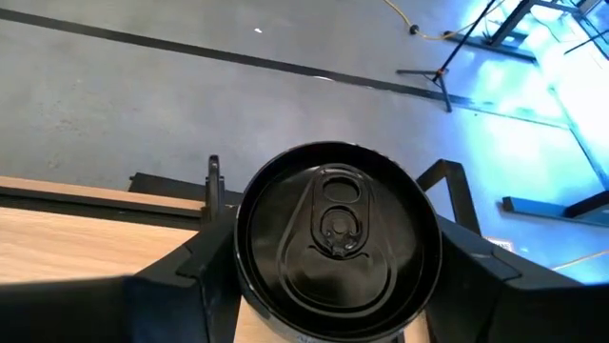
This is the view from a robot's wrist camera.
Which is nearer to the camera, would you say: the point at (x=421, y=24) or the canned beverage at (x=339, y=229)?
Answer:
The canned beverage at (x=339, y=229).
Is the camera closer to the point at (x=298, y=266) than to the point at (x=21, y=90)? Write 1 for yes and 0 for no.
Answer:
1
Find the distance between the point at (x=479, y=132) and the camera.
Answer:
174.9 centimeters.
Give an estimate of the distance between the point at (x=21, y=90) and the canned beverage at (x=339, y=229).
Answer:
166.3 centimeters.
How far is the point at (x=134, y=216) from the point at (x=421, y=24)?
Answer:
245.0 centimeters.
Of the point at (x=134, y=216) and the point at (x=284, y=116), is the latter farther from the camera? Write 1 for yes and 0 for no.
Answer:
1
How far does the point at (x=280, y=196) lie from the point of view of this shot?
Answer:
8.3 centimeters.
For the log: distance between the point at (x=479, y=132) and the point at (x=280, y=196)?
Answer:
196.1 centimeters.
